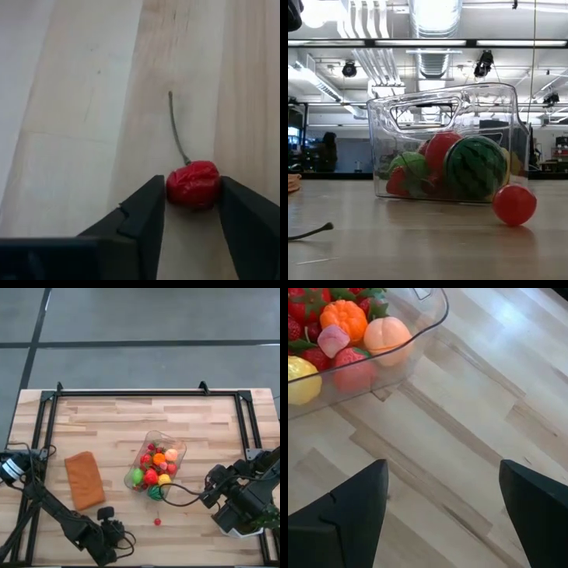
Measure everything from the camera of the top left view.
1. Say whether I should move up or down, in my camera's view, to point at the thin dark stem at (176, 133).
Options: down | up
up
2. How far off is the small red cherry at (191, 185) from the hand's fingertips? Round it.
1cm.
